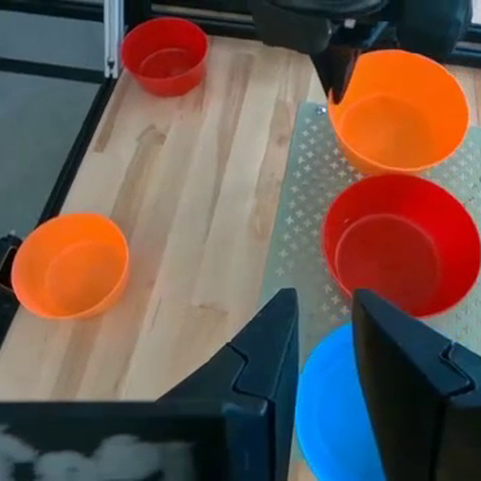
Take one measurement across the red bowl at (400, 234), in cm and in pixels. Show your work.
Actual size ≈ 12.0 cm
Opposite edges: (325, 218), (479, 266)
Size in the image = sqrt((479 - 325)^2 + (266 - 218)^2) = 161 px
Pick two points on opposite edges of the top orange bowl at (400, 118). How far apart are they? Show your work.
Actual size ≈ 12.1 cm
Opposite edges: (329, 114), (468, 109)
Size in the image = sqrt((468 - 329)^2 + (114 - 109)^2) = 139 px
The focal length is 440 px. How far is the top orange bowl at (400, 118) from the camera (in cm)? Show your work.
Depth = focal length * actual size / size in the image = 440 * 12.1 / 139 = 38.3 cm
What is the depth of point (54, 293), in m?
0.48
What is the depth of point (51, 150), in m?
1.54
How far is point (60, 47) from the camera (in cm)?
176.3
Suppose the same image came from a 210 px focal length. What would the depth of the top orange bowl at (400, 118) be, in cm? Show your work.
Depth = focal length * actual size / size in the image = 210 * 12.1 / 139 = 18.3 cm
